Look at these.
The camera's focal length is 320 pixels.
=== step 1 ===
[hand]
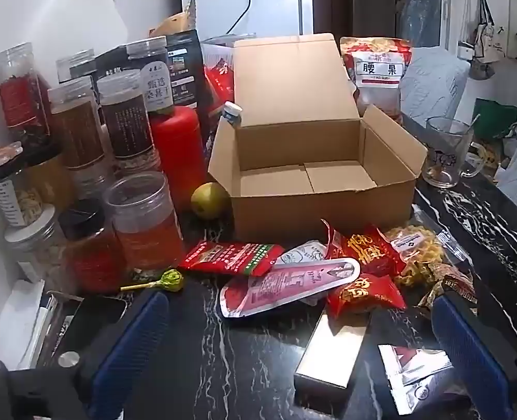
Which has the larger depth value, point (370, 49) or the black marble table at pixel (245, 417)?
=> Point (370, 49).
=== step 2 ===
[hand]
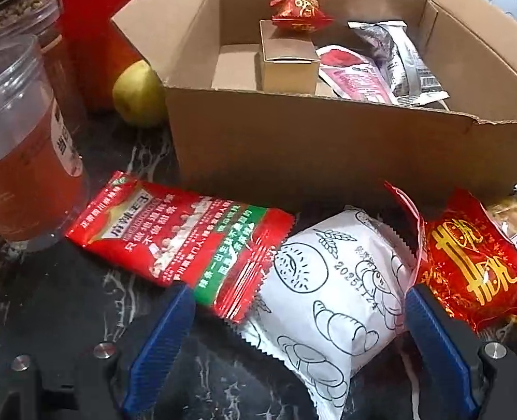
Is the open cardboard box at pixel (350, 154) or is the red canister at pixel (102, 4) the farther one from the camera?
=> The red canister.
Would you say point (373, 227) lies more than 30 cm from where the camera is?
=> No.
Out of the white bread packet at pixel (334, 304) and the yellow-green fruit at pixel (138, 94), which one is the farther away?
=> The yellow-green fruit.
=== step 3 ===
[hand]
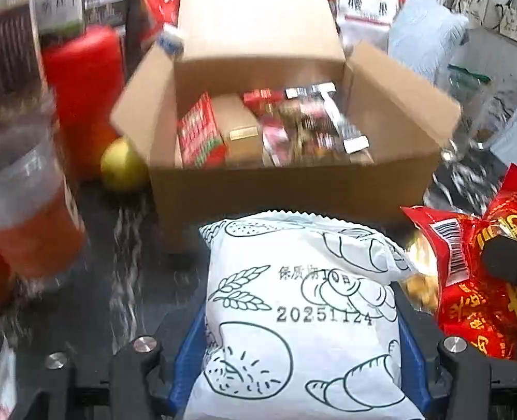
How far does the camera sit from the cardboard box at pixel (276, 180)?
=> 21.3 cm.
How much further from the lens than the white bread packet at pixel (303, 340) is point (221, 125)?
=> 25.5 cm.
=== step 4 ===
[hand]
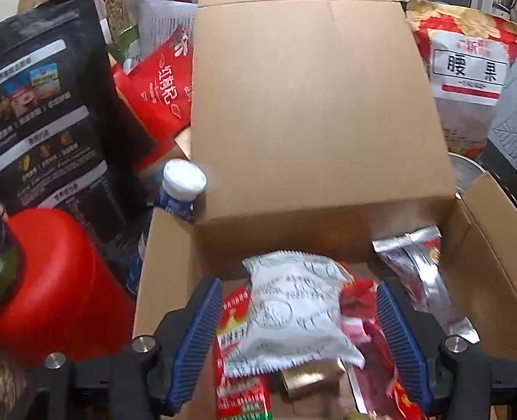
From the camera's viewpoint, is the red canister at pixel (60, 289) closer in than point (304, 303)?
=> Yes.
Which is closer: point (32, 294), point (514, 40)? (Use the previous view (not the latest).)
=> Point (32, 294).
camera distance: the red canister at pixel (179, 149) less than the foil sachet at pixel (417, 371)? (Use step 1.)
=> No.
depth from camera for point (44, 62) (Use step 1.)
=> 35.7 cm.
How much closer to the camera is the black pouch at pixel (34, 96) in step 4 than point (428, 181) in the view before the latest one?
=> 7.8 cm.
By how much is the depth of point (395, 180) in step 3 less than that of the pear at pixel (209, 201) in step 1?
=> 21.9 cm.
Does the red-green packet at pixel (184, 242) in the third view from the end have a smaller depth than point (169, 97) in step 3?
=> Yes.
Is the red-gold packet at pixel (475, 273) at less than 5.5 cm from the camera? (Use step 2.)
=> No.
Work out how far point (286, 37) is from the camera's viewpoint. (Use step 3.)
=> 38.9 cm.
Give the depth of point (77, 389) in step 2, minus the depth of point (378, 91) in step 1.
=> -58.1 cm.
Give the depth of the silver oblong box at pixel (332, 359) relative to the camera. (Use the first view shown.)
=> 23.6 cm.
